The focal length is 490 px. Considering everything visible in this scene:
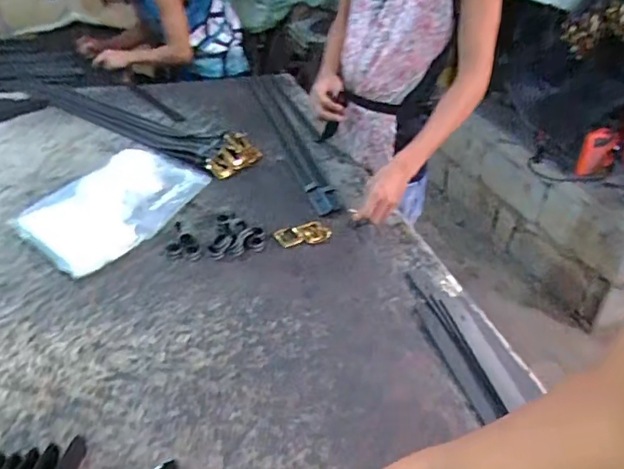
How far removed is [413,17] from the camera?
1.138 meters

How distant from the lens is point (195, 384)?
2.196 feet

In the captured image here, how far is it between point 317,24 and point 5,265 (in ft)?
6.865

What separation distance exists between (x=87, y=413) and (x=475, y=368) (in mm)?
534

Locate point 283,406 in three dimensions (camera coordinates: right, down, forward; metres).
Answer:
(-0.037, 0.225, 0.645)

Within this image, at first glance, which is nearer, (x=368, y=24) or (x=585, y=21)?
(x=368, y=24)

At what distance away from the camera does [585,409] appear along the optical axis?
0.869 feet

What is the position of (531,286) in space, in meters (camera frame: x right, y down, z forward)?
(0.866, 0.206, 1.973)

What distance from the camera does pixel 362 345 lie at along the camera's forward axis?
0.745 metres

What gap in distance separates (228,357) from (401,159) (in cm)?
55.5

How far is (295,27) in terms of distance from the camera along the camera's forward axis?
2.533m

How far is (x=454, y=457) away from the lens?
35.8 cm

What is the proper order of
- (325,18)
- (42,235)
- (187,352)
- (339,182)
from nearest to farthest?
(187,352)
(42,235)
(339,182)
(325,18)

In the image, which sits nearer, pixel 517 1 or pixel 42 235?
pixel 42 235

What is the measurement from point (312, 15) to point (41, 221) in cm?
204.7

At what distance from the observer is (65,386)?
2.173 feet

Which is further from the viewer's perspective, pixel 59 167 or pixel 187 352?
pixel 59 167

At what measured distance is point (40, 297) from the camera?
80.1 centimetres

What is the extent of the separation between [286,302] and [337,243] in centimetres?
19.2

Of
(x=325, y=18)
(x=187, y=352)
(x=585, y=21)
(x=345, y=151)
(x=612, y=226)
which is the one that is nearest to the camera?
(x=187, y=352)

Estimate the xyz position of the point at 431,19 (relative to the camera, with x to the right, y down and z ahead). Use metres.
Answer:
(0.273, -0.491, 1.135)

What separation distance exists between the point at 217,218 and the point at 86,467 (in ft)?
1.678

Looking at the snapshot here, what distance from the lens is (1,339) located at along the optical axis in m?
0.724
